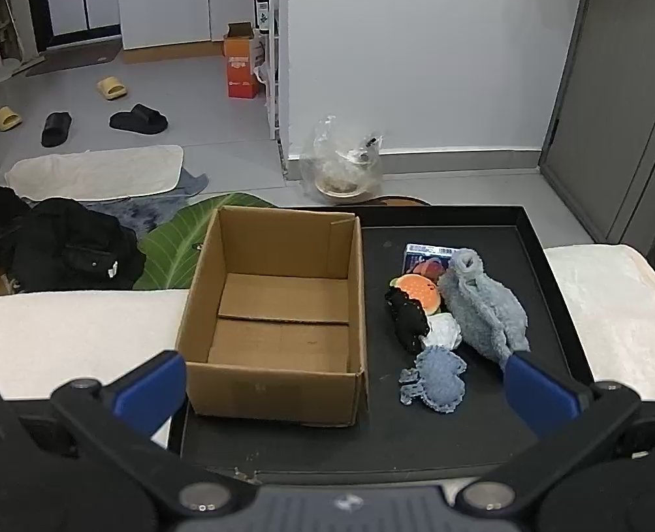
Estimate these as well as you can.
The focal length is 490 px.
how far away is the surface at column 441, row 68 from the camera in this shot Answer: Looks like 1.3 m.
how far away is the surface at column 257, row 156 from the camera in this shot Answer: Looks like 1.6 m.
how far away is the surface at column 596, row 136 from the camera in this shot Answer: Looks like 1.2 m.
how far away is the surface at column 254, row 402 from the camera in this shot Answer: Looks like 0.4 m.
how far away is the surface at column 387, row 190 from the camera in this shot Answer: Looks like 1.4 m.
how far away is the surface at column 275, row 376 from the camera in this shot Answer: Looks like 0.4 m.
